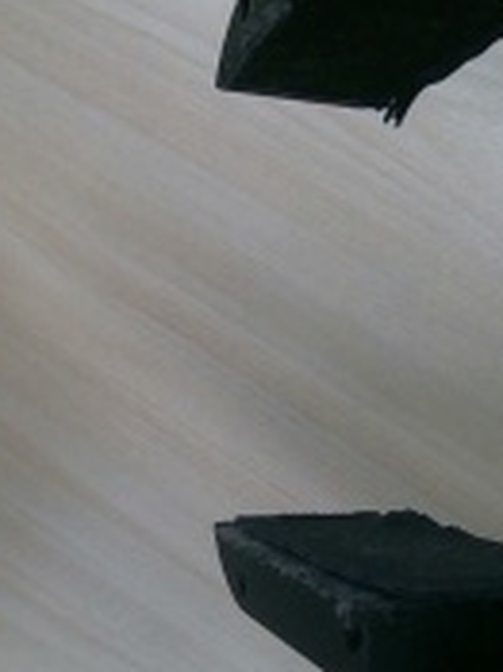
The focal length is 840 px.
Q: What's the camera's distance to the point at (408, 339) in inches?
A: 7.7 inches
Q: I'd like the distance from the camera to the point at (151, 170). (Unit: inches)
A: 8.4 inches
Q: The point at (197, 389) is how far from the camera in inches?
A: 8.0 inches
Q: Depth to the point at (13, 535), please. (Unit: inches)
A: 8.2 inches
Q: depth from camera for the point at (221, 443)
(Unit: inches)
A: 7.9 inches
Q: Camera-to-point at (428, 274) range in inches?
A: 7.7 inches
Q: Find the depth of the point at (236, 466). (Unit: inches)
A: 7.9 inches
